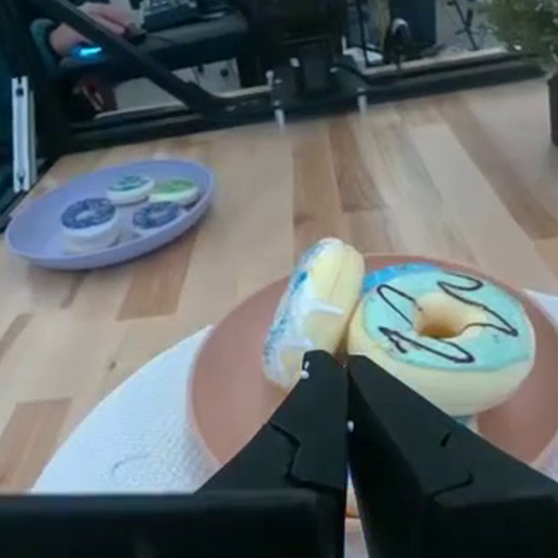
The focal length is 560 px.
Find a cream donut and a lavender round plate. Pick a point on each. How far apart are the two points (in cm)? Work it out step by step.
Cream donut: at (442, 328), depth: about 24.9 cm
Lavender round plate: at (36, 236), depth: about 51.7 cm
Offset in the image plane: about 31.2 cm
Depth offset = 51.7 - 24.9 = 26.8 cm
Distance = sqrt(offset in the image plane^2 + depth offset^2) = sqrt(31.2^2 + 26.8^2) = 41.1 cm
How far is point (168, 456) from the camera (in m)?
0.289
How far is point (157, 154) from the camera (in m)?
0.696
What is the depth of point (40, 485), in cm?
28.7
